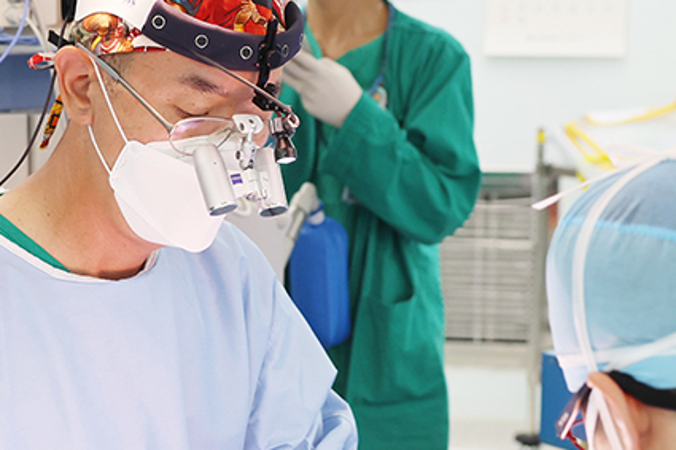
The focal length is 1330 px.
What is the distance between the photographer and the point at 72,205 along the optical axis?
58.3 inches

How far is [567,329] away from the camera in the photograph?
1050 millimetres

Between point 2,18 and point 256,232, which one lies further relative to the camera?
point 256,232

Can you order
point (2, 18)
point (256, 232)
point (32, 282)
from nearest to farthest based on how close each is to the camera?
point (32, 282) < point (2, 18) < point (256, 232)

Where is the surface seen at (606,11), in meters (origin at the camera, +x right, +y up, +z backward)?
(0.91, 0.72, -4.55)

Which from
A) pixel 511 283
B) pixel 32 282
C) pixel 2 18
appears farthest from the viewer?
pixel 511 283

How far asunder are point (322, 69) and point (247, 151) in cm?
93

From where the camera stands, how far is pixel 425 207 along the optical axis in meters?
2.47

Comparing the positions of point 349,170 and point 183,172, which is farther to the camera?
point 349,170

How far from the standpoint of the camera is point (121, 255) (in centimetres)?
150

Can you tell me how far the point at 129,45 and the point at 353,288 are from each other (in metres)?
1.17

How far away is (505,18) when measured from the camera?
15.1 ft

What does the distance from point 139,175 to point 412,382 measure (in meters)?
1.17

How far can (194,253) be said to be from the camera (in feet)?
5.25

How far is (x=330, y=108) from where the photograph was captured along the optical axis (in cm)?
240

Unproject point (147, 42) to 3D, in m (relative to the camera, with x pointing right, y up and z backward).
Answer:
(-0.20, 0.19, -1.43)

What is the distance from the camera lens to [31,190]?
4.90ft

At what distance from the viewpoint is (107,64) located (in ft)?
4.77

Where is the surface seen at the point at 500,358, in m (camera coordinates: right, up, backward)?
(0.58, -0.48, -4.71)

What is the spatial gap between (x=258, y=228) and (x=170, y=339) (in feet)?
2.51

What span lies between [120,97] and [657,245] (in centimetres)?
69

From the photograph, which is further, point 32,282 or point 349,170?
point 349,170

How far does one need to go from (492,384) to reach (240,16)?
337 centimetres
